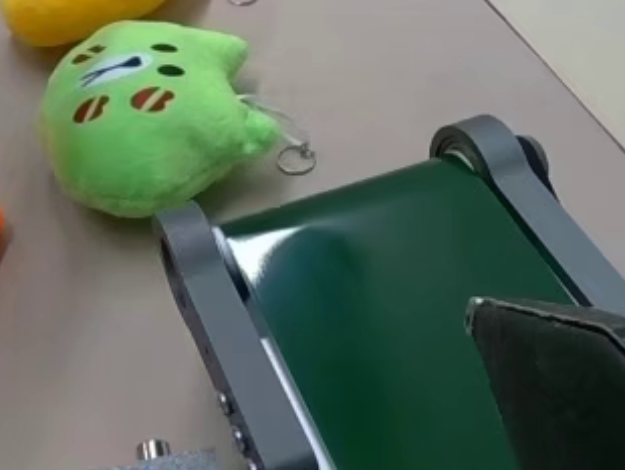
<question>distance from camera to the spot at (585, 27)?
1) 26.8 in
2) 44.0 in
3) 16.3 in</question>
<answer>3</answer>
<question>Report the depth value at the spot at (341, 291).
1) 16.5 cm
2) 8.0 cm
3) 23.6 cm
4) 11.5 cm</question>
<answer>3</answer>
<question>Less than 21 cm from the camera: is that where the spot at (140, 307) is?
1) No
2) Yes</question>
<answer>1</answer>
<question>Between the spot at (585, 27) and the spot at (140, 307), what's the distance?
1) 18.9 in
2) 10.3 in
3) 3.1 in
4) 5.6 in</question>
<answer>2</answer>
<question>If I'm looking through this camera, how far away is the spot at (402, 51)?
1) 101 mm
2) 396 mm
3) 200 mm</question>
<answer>2</answer>
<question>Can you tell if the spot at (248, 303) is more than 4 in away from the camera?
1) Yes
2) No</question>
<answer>1</answer>
